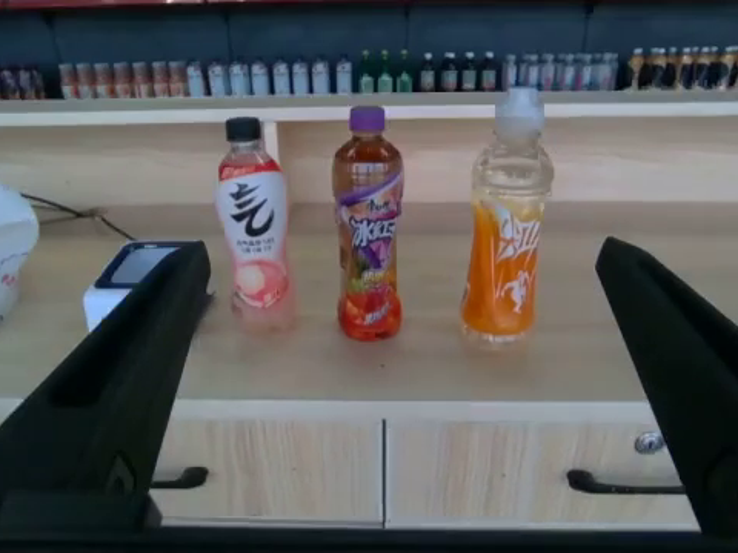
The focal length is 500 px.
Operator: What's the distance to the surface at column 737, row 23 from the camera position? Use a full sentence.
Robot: Along the camera's viewing axis, the surface at column 737, row 23 is 78.1 inches out.
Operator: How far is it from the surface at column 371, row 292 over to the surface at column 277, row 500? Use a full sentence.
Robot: The distance of the surface at column 371, row 292 from the surface at column 277, row 500 is about 7.5 inches.
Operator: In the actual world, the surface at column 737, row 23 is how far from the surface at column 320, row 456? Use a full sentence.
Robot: A straight line from the surface at column 737, row 23 to the surface at column 320, row 456 would be 97.2 inches long.
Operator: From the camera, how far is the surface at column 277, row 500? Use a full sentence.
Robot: The camera is separated from the surface at column 277, row 500 by 16.5 inches.
